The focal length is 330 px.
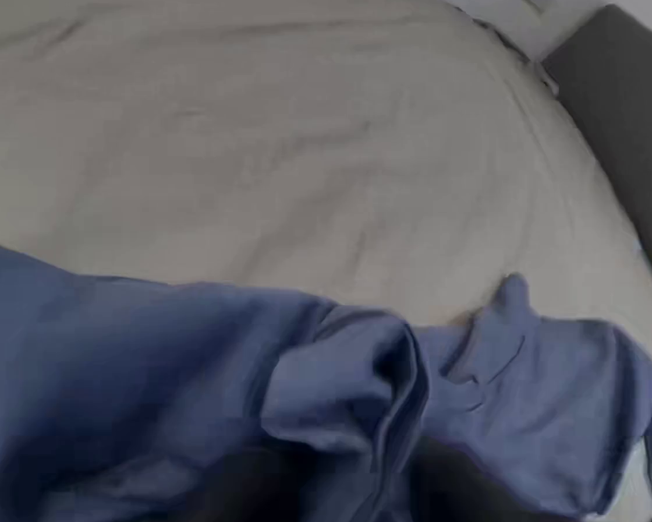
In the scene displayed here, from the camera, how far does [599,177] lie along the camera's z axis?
2.180ft

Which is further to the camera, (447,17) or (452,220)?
(447,17)

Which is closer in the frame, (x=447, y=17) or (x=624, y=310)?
(x=624, y=310)

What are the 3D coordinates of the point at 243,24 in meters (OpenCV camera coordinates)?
(-0.069, -0.189, 0.218)

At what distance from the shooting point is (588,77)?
32.85 inches

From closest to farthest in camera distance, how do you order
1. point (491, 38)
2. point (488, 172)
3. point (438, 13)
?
point (488, 172)
point (438, 13)
point (491, 38)

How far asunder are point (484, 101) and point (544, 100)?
555 mm

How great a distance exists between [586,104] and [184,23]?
4.156ft

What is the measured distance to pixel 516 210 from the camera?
27.1 cm

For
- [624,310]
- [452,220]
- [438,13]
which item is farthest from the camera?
[438,13]

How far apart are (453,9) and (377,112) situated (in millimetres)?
979

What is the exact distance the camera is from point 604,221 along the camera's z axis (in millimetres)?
480

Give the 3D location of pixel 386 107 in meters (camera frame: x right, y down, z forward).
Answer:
(0.045, -0.122, 0.242)

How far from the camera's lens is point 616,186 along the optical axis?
73.1cm

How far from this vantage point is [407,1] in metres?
0.516

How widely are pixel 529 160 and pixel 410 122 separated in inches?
8.82

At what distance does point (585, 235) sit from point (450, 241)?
0.326 metres

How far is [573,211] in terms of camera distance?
0.378m

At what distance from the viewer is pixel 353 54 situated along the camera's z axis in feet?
0.875

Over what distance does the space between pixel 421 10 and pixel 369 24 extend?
316 mm

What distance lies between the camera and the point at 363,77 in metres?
0.251

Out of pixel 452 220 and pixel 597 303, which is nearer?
pixel 452 220

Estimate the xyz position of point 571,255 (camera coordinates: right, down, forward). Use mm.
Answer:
(275, -12, 305)
